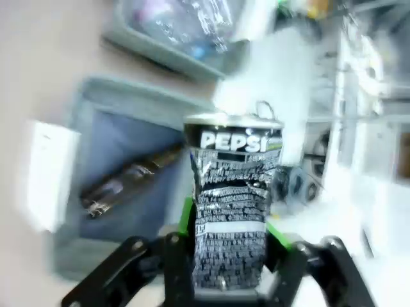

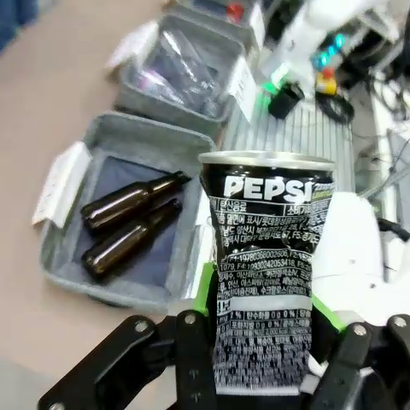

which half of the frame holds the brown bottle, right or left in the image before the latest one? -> left
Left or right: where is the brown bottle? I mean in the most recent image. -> left
